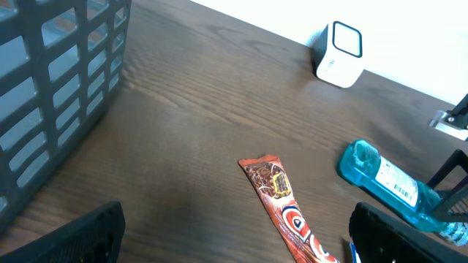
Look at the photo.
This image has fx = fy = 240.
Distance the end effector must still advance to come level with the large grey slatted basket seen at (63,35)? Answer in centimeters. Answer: 7.1cm
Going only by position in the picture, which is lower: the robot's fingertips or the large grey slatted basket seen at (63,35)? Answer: the robot's fingertips
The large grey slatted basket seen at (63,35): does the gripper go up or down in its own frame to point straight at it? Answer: up
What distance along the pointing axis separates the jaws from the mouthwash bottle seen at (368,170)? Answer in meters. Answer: 0.177m
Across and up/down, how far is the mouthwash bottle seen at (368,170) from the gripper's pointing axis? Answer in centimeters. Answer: 16.8cm to the right and 10.3cm down
